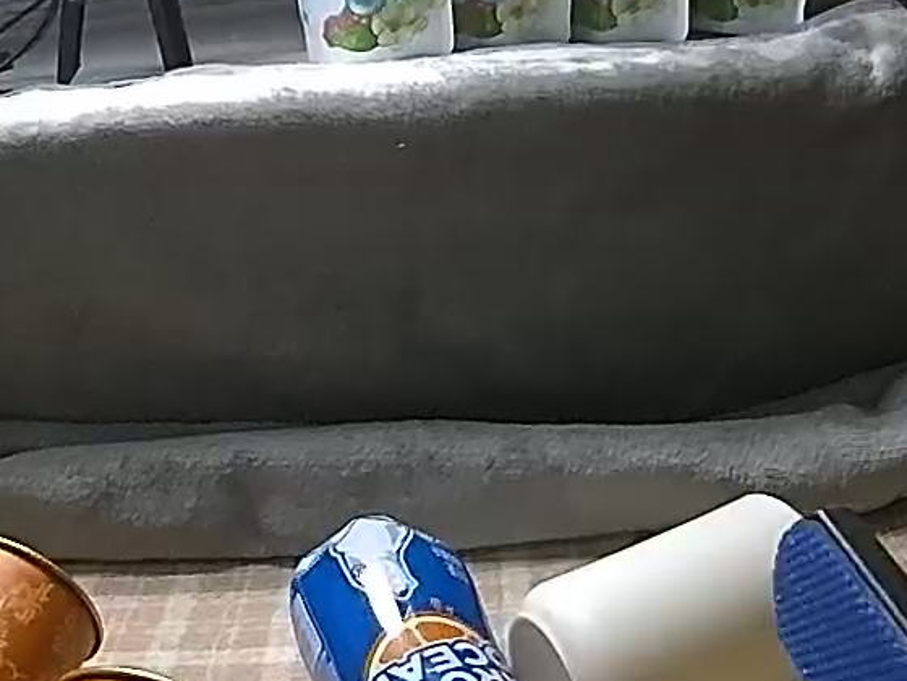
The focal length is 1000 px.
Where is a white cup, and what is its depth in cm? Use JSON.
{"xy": [651, 646], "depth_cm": 27.1}
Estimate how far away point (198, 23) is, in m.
1.154
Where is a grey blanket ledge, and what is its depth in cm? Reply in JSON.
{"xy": [102, 492], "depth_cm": 42.6}
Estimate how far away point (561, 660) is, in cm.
27.1
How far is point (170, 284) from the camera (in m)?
0.440
